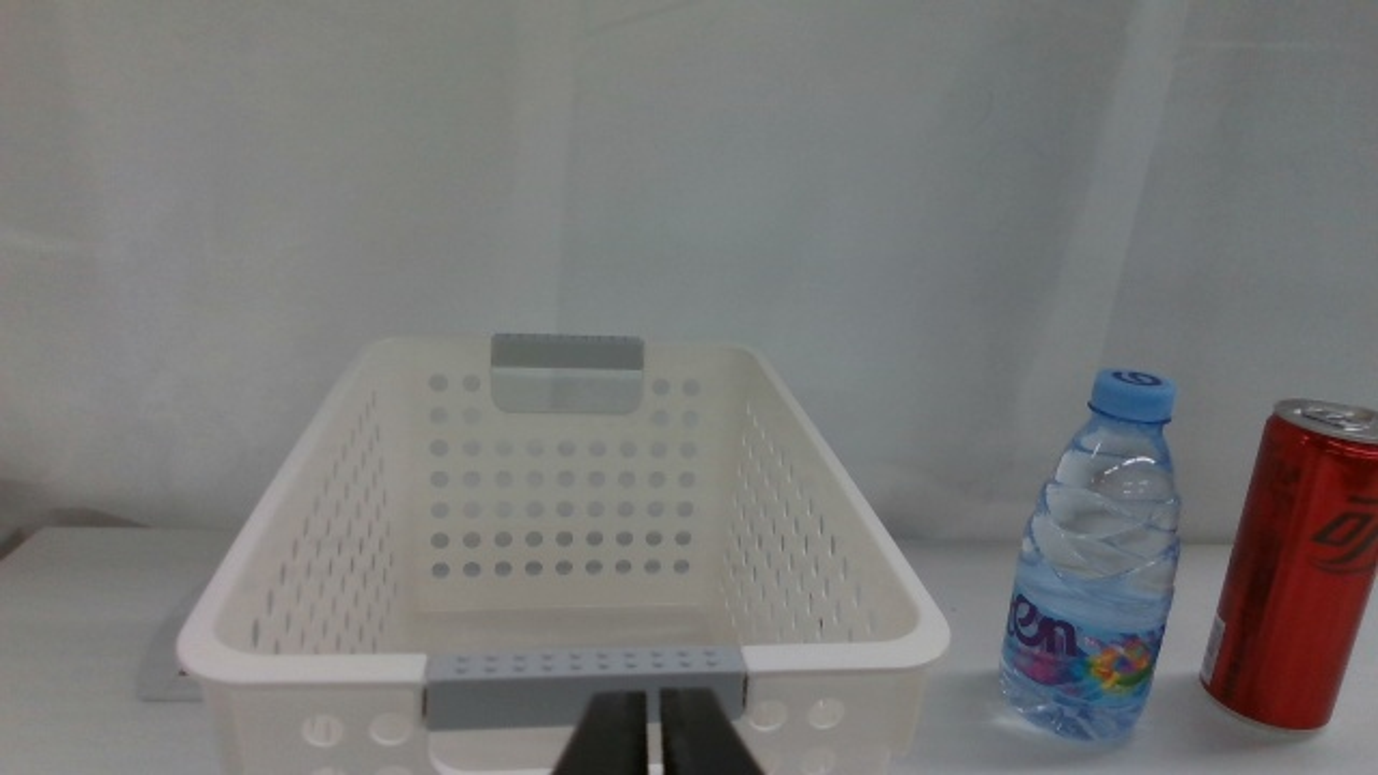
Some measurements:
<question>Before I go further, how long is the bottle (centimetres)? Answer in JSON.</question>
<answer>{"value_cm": 16.0}</answer>
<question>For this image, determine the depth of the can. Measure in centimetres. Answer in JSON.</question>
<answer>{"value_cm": 42.5}</answer>
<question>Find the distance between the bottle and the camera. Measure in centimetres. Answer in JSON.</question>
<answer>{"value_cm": 40.4}</answer>
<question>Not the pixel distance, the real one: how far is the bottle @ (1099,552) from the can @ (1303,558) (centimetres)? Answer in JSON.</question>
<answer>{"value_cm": 10.0}</answer>
